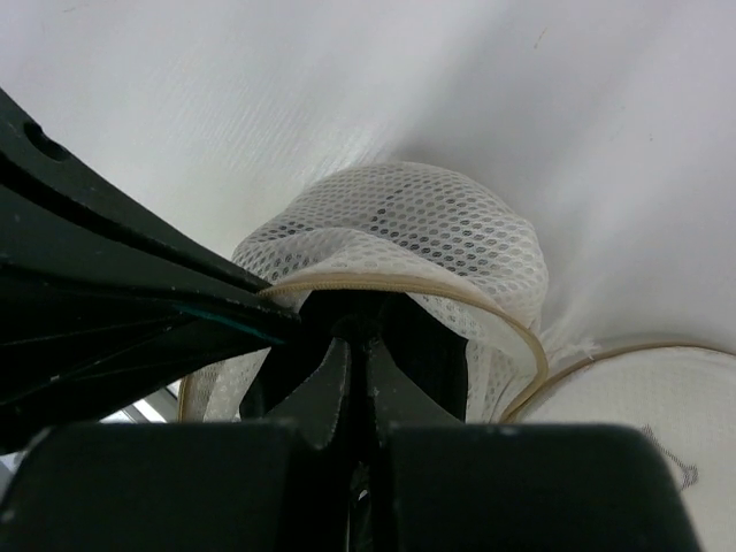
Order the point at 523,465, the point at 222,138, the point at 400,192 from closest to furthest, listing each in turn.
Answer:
1. the point at 523,465
2. the point at 400,192
3. the point at 222,138

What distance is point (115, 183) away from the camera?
29.7 centimetres

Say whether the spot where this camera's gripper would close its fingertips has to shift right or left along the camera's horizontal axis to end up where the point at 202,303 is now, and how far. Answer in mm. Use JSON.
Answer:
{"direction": "left", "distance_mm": 38}

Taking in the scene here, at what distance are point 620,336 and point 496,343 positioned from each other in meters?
0.091

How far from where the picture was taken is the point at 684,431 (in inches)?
8.95

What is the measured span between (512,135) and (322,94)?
0.109 m

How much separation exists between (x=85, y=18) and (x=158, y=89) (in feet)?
0.238

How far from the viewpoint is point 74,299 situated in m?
0.093

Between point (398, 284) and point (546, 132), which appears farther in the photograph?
point (546, 132)

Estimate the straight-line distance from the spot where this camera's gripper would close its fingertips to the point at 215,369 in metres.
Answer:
0.055

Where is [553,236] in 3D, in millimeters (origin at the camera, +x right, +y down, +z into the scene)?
(98, -21, 235)

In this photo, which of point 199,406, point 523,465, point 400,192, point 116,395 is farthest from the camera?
point 400,192

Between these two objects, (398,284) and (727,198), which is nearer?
(398,284)

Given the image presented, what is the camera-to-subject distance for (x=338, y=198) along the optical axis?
0.704ft

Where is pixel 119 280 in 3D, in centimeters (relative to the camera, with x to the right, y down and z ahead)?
(-5.0, 0.1, 9.0)

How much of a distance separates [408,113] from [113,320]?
193mm

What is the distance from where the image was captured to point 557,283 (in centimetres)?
23.6

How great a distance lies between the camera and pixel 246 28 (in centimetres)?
26.6

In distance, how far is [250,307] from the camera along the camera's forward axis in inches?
4.77

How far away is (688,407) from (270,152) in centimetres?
26.5

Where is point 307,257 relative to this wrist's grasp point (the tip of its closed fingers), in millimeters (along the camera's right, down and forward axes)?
(-18, -28, 8)

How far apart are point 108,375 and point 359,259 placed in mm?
77

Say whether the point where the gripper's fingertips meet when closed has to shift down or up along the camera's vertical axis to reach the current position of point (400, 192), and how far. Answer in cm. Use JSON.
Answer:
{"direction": "up", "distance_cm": 5.9}

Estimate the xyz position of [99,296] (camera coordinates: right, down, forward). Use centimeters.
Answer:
(-5.6, 0.4, 9.4)

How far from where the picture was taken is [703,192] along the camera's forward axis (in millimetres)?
216

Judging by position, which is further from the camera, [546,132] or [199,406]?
[546,132]

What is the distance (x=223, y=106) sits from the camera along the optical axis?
274mm
